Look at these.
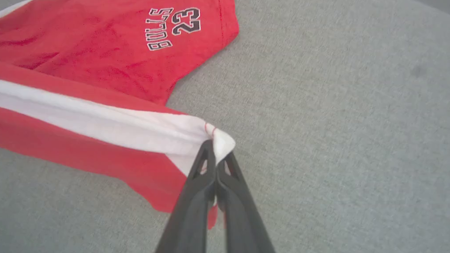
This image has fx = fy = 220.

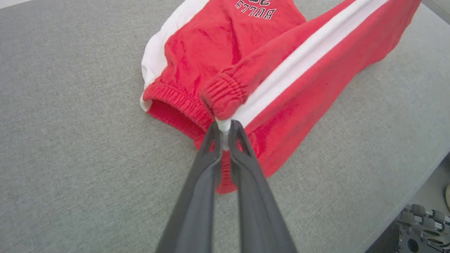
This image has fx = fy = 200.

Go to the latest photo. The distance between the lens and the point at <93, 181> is 6.6 inches.
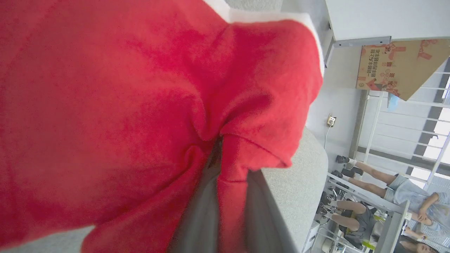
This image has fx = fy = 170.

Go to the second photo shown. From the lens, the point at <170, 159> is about 7.3 inches away.
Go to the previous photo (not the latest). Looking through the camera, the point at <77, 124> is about 7.1 inches away.
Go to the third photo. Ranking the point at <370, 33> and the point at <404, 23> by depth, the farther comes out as the point at <370, 33>.
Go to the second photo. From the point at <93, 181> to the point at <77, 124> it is 2.3 inches.
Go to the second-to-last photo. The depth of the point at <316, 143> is 8.6 inches.
